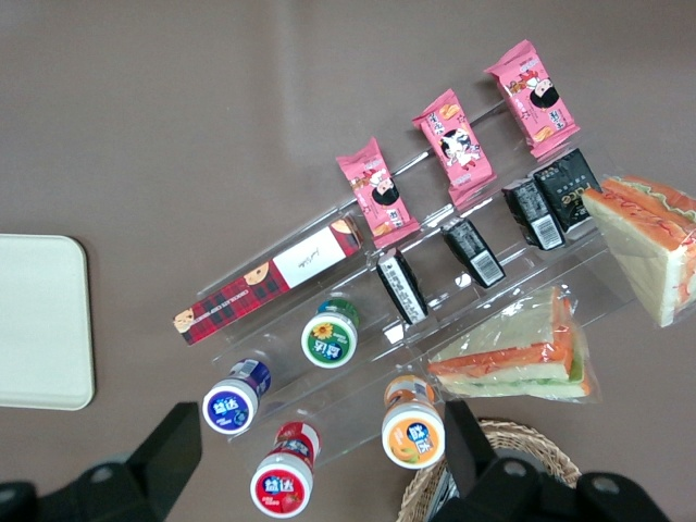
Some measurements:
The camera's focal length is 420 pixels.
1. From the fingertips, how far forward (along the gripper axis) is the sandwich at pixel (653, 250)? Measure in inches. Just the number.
6.7
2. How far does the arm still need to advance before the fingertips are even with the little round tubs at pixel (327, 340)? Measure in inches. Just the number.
10.1
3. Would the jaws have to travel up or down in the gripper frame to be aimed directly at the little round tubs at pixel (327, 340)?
down
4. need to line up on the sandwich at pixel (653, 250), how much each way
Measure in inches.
9.4 to the right / 1.6 up
